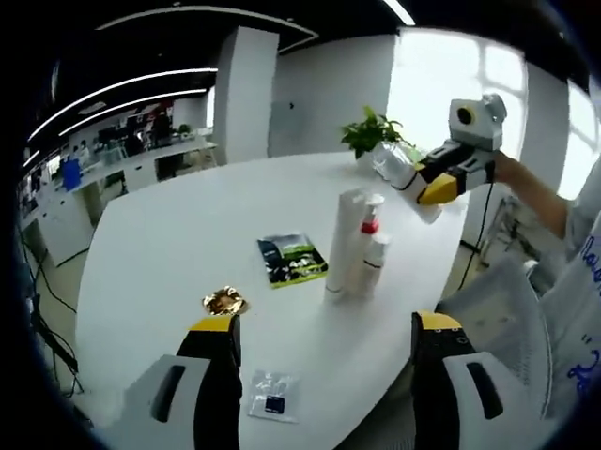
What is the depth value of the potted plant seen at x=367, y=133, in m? around 0.978 m
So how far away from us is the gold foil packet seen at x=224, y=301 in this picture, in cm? around 28.3 cm
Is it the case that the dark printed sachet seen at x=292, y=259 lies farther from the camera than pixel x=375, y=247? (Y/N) Y
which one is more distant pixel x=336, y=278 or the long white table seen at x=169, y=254 the long white table seen at x=169, y=254
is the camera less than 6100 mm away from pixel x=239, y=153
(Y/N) Y
